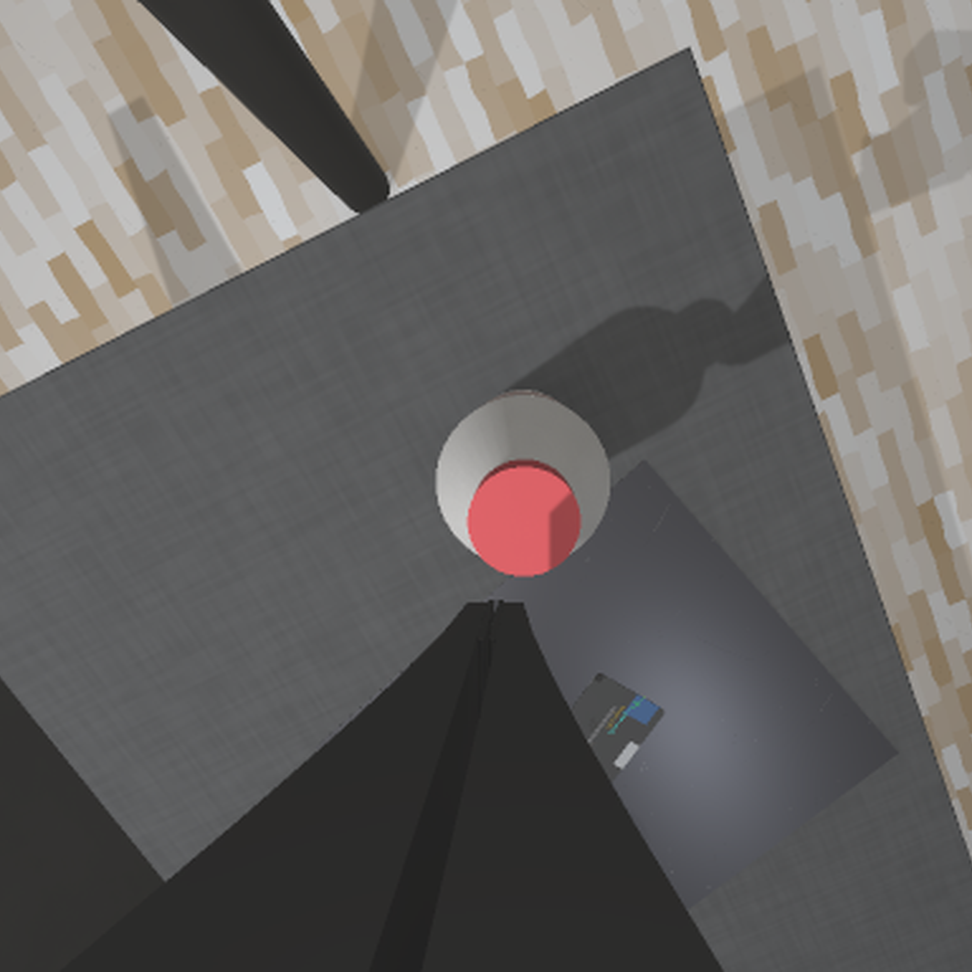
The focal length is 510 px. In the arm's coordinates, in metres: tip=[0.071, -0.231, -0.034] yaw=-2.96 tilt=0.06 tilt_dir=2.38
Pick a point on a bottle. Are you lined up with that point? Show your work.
Bottle: at (522, 497)
Going straight down, the gripper lands at: (504, 552)
Offset right in the image ≈ 0.006 m
Offset up in the image ≈ 0.025 m
Image right, in the arm's axes = (cos(yaw), sin(yaw)) = (cos(-2.96), sin(-2.96)) = (-0.984, -0.181)
Image up, in the arm's axes = (-sin(yaw), cos(yaw)) = (0.181, -0.984)
Move = offset right × image right + offset up × image up = 0.006 × (-0.984, -0.181) + 0.025 × (0.181, -0.984) = (-0.001, -0.026) m
Target = tip + move = (0.071, -0.231) + (-0.001, -0.026) = (0.070, -0.257) m
Length of the move = √((-0.001)² + (-0.026)²) = 0.026 m
Lined up (within 0.02 m)? 0.026 ≥ 0.02, so no
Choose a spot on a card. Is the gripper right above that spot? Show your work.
Card: at (613, 722)
Going straight down, the gripper lands at: (504, 552)
Offset right in the image ≈ 0.066 m
Offset up in the image ≈ -0.163 m
Image right, in the arm's axes = (cos(yaw), sin(yaw)) = (cos(-2.96), sin(-2.96)) = (-0.984, -0.181)
Image up, in the arm's axes = (-sin(yaw), cos(yaw)) = (0.181, -0.984)
Move = offset right × image right + offset up × image up = 0.066 × (-0.984, -0.181) + (-0.163) × (0.181, -0.984) = (-0.094, 0.148) m
Target = tip + move = (0.071, -0.231) + (-0.094, 0.148) = (-0.023, -0.083) m
Length of the move = √((-0.094)² + 0.148²) = 0.175 m
Lined up (within 0.02 m)? 0.175 ≥ 0.02, so no
